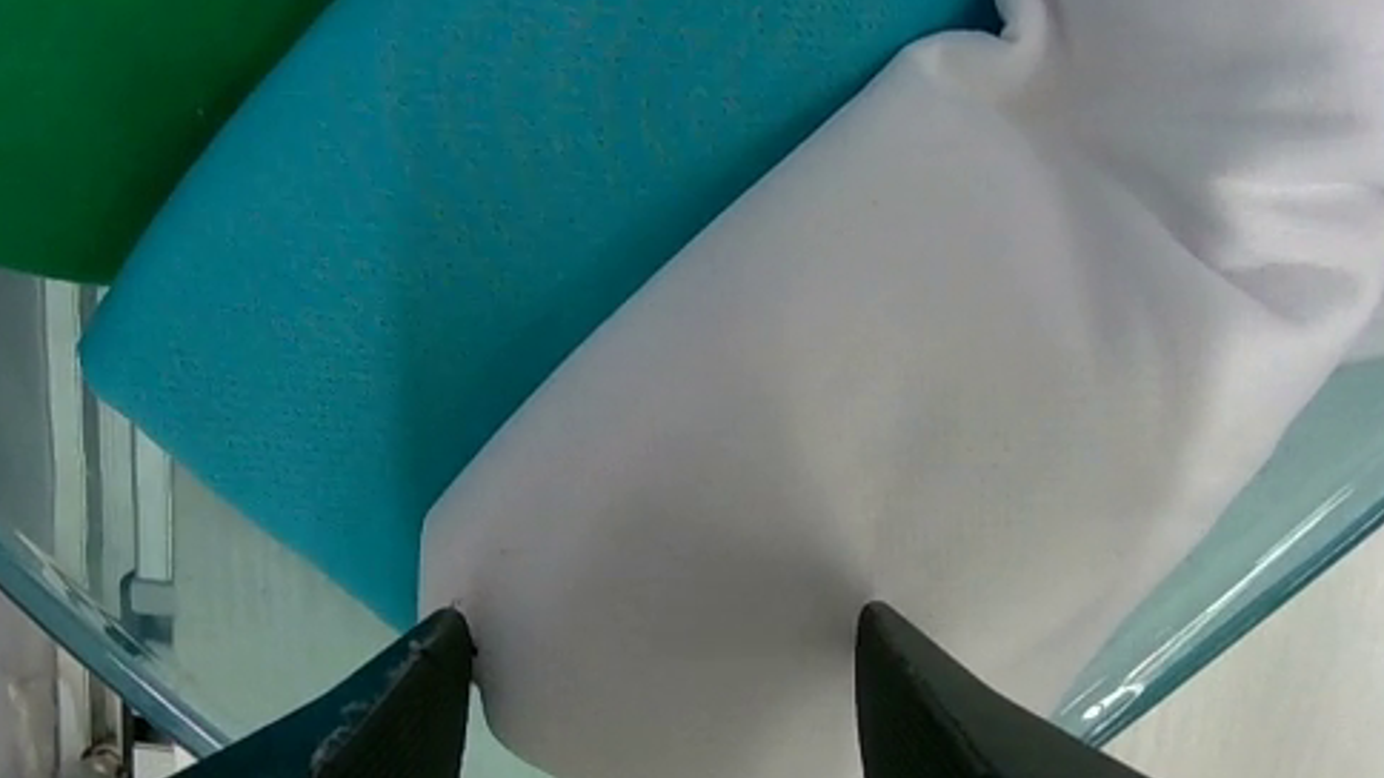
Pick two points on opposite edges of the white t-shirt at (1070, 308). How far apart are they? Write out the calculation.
Physical span ≈ 7.2 cm
Opposite edges: (858, 94), (1244, 485)
Span in pixels = √((1244 − 858)² + (485 − 94)²) = 549 px
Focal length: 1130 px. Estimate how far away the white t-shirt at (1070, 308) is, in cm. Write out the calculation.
Distance = focal length × physical span ÷ span in pixels = 1130 × 7.2 ÷ 549 = 14.8 cm
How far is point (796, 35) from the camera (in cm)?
15.0
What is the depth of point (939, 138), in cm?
14.6
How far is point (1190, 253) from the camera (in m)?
0.14
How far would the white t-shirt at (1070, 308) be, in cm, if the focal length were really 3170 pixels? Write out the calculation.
Distance = focal length × physical span ÷ span in pixels = 3170 × 7.2 ÷ 549 = 41.6 cm
